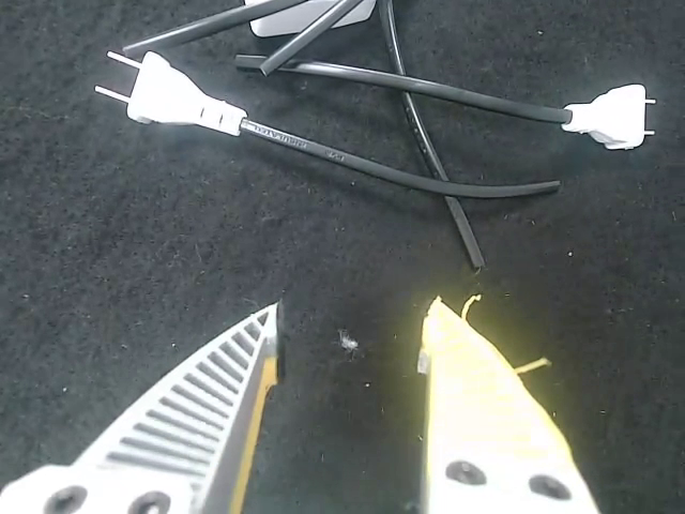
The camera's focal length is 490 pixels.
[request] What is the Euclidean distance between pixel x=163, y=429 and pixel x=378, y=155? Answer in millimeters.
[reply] 133mm
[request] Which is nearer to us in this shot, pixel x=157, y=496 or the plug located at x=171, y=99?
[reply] pixel x=157, y=496
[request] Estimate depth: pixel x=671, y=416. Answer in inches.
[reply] 7.2in
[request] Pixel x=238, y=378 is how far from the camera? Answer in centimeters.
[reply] 10.0cm
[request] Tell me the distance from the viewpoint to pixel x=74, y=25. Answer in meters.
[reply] 0.186m
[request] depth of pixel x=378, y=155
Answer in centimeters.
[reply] 18.9cm
